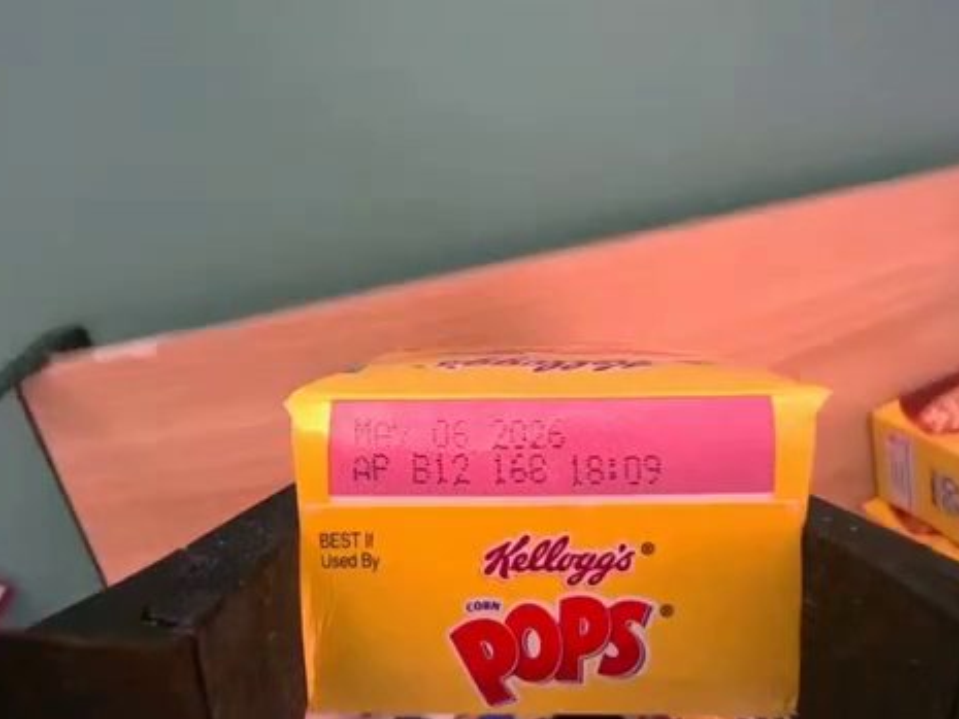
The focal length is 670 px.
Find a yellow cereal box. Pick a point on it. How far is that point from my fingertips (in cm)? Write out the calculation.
Where the fingertips would meet: at (537, 494), depth ~ 11.0 cm
Yellow cereal box: at (557, 546), depth ~ 9.0 cm
Ahead = object depth - fingertip depth = 9.0 - 11.0 = -2.0 cm
Right of the fingertips ~ 0.1 cm
Down from the fingertips ~ 0.4 cm
Distance = sqrt(ahead**2 + right**2 + down**2) = sqrt((-2.0)**2 + 0.1**2 + 0.4**2) = 2.0 cm
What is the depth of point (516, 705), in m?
0.090
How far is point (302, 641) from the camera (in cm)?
8.5
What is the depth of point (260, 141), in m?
0.235
